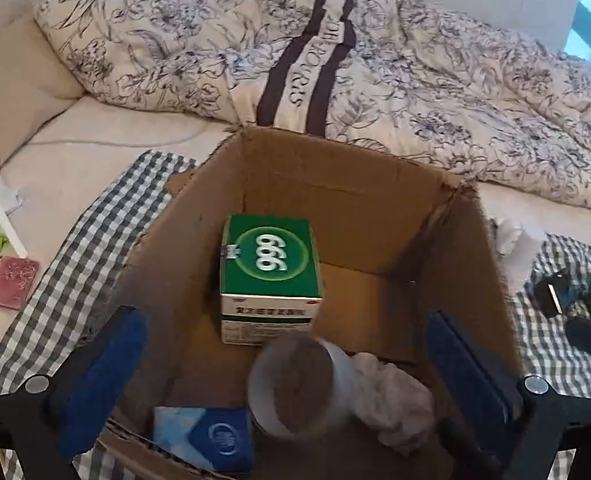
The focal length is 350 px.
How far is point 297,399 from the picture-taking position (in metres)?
0.24

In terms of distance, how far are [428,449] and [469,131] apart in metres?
0.53

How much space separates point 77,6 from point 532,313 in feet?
3.14

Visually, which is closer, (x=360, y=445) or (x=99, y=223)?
(x=360, y=445)

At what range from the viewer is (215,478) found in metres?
0.12

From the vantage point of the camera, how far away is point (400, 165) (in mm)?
305

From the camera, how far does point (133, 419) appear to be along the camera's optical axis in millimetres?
203

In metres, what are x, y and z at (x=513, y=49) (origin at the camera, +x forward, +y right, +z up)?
(0.707, 0.586, 0.490)

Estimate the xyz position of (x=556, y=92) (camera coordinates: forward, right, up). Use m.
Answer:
(0.647, 0.656, 0.349)

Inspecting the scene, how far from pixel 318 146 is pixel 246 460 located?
10.45 inches

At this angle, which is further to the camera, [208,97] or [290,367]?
[208,97]

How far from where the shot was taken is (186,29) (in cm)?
62.2

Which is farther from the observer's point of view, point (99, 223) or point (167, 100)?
point (167, 100)

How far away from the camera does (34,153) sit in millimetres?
471

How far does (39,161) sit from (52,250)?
0.23m

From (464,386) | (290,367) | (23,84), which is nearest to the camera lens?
(464,386)

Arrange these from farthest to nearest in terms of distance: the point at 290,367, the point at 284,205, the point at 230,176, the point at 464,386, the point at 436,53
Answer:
the point at 436,53 > the point at 284,205 > the point at 230,176 > the point at 290,367 > the point at 464,386

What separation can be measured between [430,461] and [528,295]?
0.29 metres

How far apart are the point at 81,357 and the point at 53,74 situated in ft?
2.43

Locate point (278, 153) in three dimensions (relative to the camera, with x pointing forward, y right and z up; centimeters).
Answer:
(31.8, -1.5, 7.9)

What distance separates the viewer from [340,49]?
27.46 inches

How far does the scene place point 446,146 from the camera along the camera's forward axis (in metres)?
0.55

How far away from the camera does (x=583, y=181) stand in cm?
54.0
